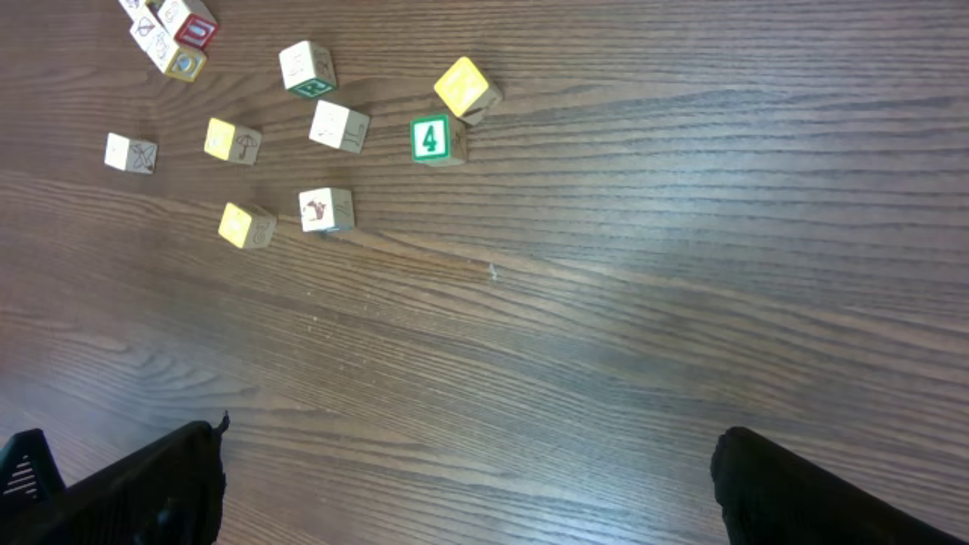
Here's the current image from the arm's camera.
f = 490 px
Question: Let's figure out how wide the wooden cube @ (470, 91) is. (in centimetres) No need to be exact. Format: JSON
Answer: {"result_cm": 4}

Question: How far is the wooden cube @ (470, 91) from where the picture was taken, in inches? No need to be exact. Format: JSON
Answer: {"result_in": 13}

